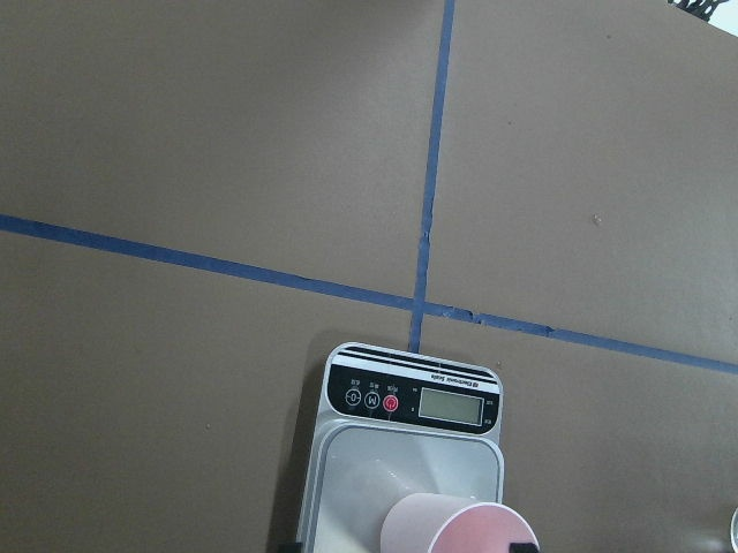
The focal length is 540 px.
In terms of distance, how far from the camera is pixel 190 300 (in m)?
0.375

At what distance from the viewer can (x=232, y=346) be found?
380 millimetres

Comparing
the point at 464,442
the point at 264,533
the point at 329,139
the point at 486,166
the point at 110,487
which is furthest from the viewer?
the point at 486,166

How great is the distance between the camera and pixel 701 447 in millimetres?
523

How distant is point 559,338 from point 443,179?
177mm

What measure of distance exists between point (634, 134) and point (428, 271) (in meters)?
0.290

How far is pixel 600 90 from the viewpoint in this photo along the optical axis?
547mm

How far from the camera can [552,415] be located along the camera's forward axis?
18.39 inches

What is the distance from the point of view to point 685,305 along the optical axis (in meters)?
0.544

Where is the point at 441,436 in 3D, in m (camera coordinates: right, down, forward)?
(0.052, 0.113, 0.387)

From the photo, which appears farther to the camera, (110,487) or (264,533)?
(264,533)

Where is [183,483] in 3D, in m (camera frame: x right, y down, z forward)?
(-0.123, 0.135, 0.355)

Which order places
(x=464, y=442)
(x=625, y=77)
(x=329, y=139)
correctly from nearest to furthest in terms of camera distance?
1. (x=464, y=442)
2. (x=329, y=139)
3. (x=625, y=77)

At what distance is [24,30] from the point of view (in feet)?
1.192

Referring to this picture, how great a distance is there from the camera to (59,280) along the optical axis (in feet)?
1.142

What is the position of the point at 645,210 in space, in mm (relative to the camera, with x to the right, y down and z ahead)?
(280, -71, 544)

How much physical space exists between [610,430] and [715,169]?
32.4 cm

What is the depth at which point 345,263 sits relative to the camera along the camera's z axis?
0.420 m

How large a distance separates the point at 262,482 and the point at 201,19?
346 millimetres

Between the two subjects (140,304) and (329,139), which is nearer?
(140,304)

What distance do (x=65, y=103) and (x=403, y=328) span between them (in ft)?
0.956

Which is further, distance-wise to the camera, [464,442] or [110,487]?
[464,442]

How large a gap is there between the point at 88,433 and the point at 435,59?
0.403 metres
